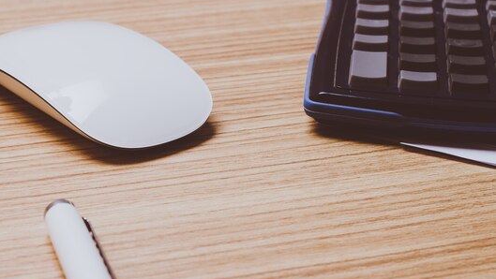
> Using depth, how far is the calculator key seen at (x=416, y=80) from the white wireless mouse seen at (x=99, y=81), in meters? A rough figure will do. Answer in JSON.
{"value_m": 0.13}
